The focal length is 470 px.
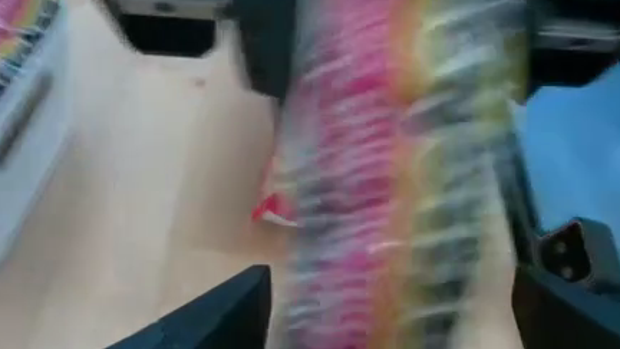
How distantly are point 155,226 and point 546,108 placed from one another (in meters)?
1.920

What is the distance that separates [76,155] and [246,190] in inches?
3.86

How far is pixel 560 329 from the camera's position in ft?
0.265

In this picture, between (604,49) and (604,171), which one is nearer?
(604,49)

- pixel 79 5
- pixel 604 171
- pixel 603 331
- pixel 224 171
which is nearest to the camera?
pixel 603 331

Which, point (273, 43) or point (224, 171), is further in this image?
point (224, 171)

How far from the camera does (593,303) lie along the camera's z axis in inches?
3.07

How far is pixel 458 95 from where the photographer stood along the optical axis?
84 mm

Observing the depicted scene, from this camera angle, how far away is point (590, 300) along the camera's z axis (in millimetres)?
80

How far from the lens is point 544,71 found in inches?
7.07

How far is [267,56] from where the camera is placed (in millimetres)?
159

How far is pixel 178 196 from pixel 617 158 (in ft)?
6.592

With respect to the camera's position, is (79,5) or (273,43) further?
(79,5)

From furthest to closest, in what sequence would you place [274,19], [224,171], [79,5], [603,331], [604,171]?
[604,171] → [79,5] → [224,171] → [274,19] → [603,331]

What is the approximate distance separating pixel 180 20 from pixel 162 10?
15 mm

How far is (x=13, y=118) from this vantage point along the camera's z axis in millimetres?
194

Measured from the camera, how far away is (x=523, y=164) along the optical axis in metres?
0.381

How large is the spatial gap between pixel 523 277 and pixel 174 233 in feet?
0.690

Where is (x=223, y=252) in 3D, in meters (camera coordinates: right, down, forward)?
(-0.049, 0.045, 0.269)

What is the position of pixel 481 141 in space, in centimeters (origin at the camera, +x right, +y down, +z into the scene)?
(3.2, -0.6, 8.4)

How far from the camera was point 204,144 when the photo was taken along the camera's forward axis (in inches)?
12.15

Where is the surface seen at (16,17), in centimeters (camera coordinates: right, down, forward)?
(-11.7, -6.3, 19.9)
